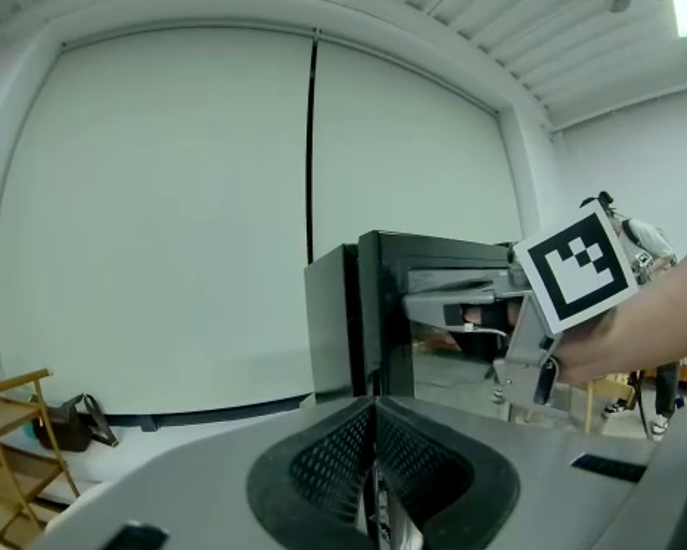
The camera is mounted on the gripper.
Query: Tell me how far into the scene the surface at (x=347, y=207) sits, measured from the camera. I need it in meters. Just the number.
Result: 1.071
Query: Distance of the surface at (x=434, y=195) relative to the surface at (x=559, y=226)? I need it in meters. Just the number.
Result: 1.297
Query: Is the surface at (x=559, y=226) less than 0.2m from the camera? Reply YES or NO.
Result: YES.
Query: Looking at this photo, what's the depth of the surface at (x=332, y=214)? I need it in meters. Just the number.
Result: 1.048
